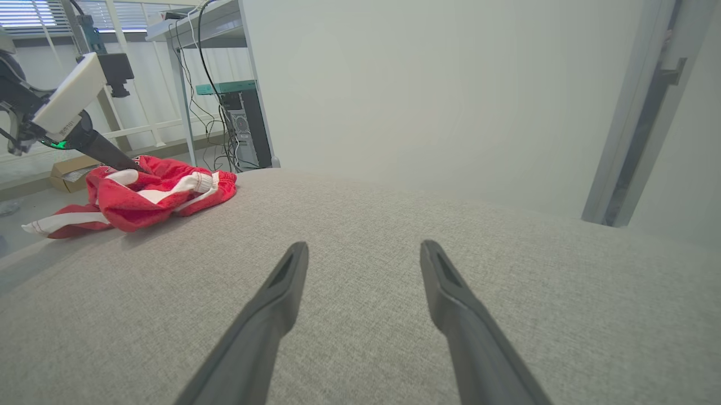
foreground pick, the point at (x=148, y=73) vs the point at (x=63, y=304) ... The point at (x=63, y=304).
foreground pick, the point at (x=477, y=350) vs the point at (x=623, y=133) ... The point at (x=477, y=350).
foreground pick, the point at (x=542, y=284) vs the point at (x=603, y=382) ... The point at (x=603, y=382).
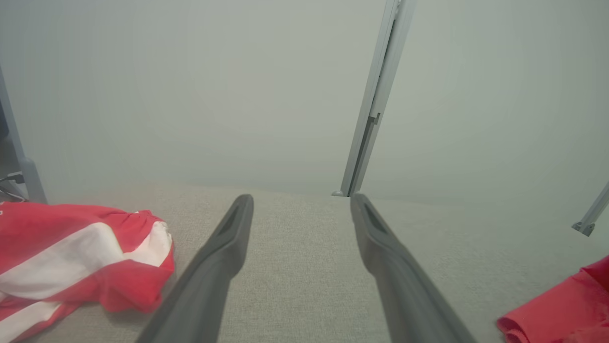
foreground pick, the point at (x=516, y=27) vs the point at (x=562, y=255) ... The point at (x=562, y=255).
foreground pick, the point at (x=319, y=52) vs the point at (x=550, y=307) ... The point at (x=550, y=307).
foreground pick, the point at (x=431, y=202) vs the point at (x=220, y=135) ... The point at (x=220, y=135).
